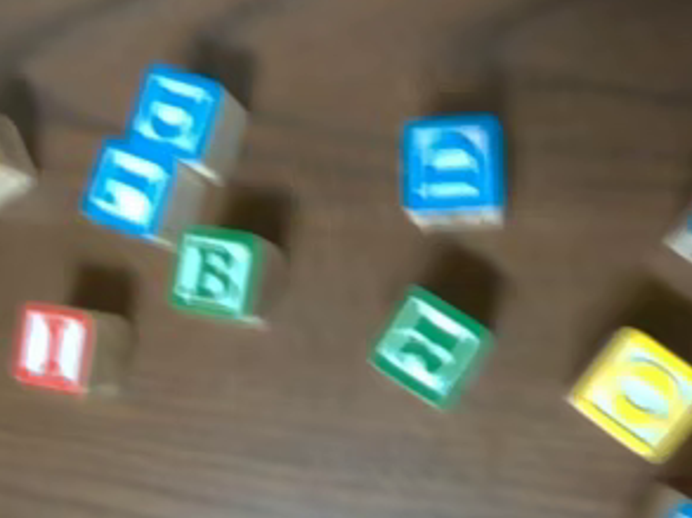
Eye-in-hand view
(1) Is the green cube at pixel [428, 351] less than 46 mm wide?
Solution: yep
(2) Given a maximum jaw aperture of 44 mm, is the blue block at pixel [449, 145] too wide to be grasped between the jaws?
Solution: nope
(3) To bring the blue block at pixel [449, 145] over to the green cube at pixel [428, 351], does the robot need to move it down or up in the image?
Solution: down
